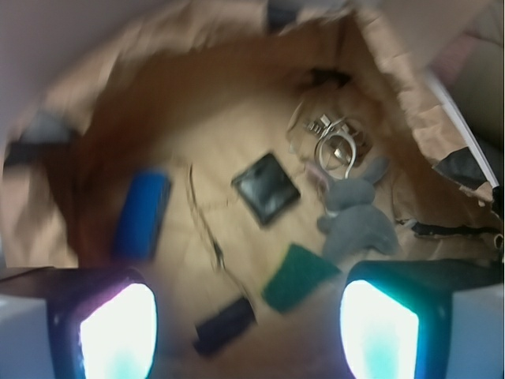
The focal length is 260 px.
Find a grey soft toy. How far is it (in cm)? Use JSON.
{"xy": [359, 216], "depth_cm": 19.2}
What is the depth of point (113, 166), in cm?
23.1
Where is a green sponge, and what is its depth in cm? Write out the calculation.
Location: (298, 276)
Opposite edges: (281, 312), (317, 255)
Size in the image = sqrt((317 - 281)^2 + (312 - 255)^2) = 67 px
Actual size: about 5.2 cm
Distance from the camera = focal length * actual size / size in the image = 260 * 5.2 / 67 = 20.2 cm
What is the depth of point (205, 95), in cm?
23.3
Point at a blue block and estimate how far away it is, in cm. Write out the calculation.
Location: (142, 213)
Opposite edges: (130, 261), (153, 170)
Size in the image = sqrt((153 - 130)^2 + (261 - 170)^2) = 94 px
Actual size: about 7.6 cm
Distance from the camera = focal length * actual size / size in the image = 260 * 7.6 / 94 = 21.0 cm
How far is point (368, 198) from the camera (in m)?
0.20
